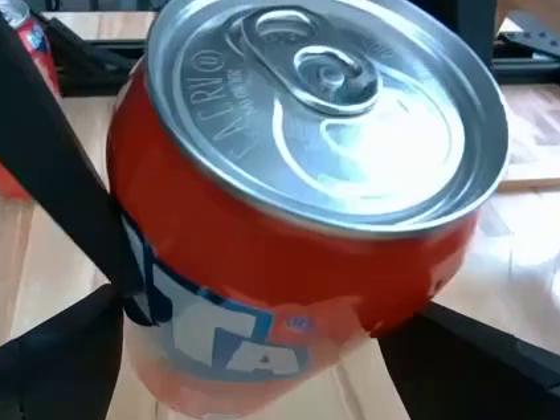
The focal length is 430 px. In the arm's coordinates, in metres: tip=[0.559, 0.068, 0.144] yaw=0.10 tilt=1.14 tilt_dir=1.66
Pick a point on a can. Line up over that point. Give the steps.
Can: pixel (309, 135)
Going straight down, the gripper lands at: (261, 306)
Offset right in the picture ≈ 0.001 m
Offset up in the picture ≈ -0.010 m (as if seen from straight overhead; perspective puts the point's pixel above the landing spot)
Picture right, in the arm's axes = (cos(yaw), sin(yaw)) = (cos(0.10), sin(0.10)) = (0.995, 0.100)
Picture up, in the arm's axes = (-sin(yaw), cos(yaw)) = (-0.100, 0.995)
Move = offset right × picture right + offset up × picture up = 0.001 × (0.995, 0.100) + (-0.010) × (-0.100, 0.995) = (0.002, -0.010) m
Target = tip + move = (0.559, 0.068) + (0.002, -0.010) = (0.561, 0.058) m
Distance to move = √(0.002² + (-0.010)²) = 0.010 m
Lined up to begin with (within 0.02 m)? 0.010 < 0.02, so yes
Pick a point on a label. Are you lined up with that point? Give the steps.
Label: pixel (212, 337)
Going straight down, the gripper lands at: (261, 306)
Offset right in the picture ≈ -0.012 m
Offset up in the picture ≈ -0.023 m
Picture right, in the arm's axes = (cos(yaw), sin(yaw)) = (cos(0.10), sin(0.10)) = (0.995, 0.100)
Picture up, in the arm's axes = (-sin(yaw), cos(yaw)) = (-0.100, 0.995)
Move = offset right × picture right + offset up × picture up = -0.012 × (0.995, 0.100) + (-0.023) × (-0.100, 0.995) = (-0.010, -0.024) m
Target = tip + move = (0.559, 0.068) + (-0.010, -0.024) = (0.549, 0.044) m
Distance to move = √((-0.010)² + (-0.024)²) = 0.026 m
Lined up (within 0.02 m)? 0.026 ≥ 0.02, so no
